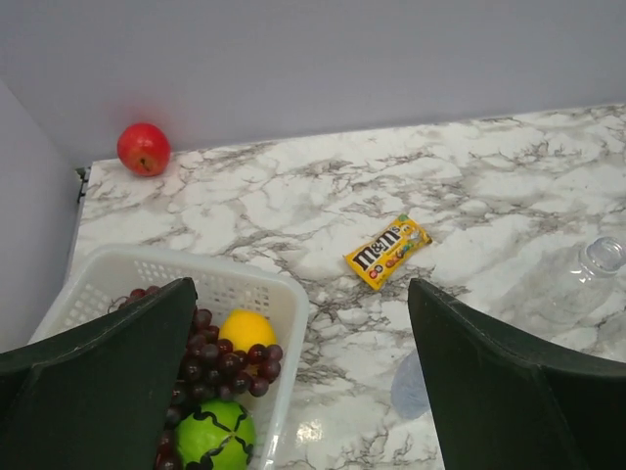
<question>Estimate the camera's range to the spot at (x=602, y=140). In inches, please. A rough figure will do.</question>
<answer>27 in.</answer>
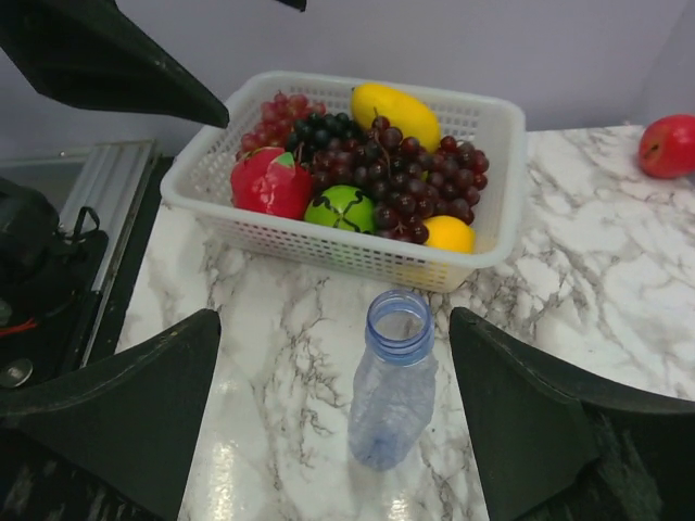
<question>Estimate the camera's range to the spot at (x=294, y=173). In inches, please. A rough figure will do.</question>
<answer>18 in.</answer>
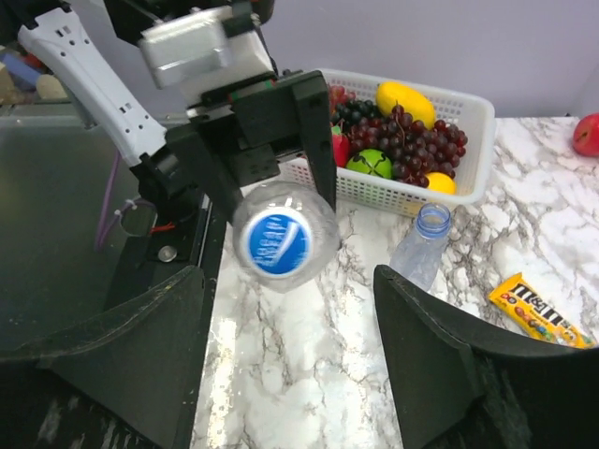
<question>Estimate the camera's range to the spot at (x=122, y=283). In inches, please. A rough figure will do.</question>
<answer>22 in.</answer>
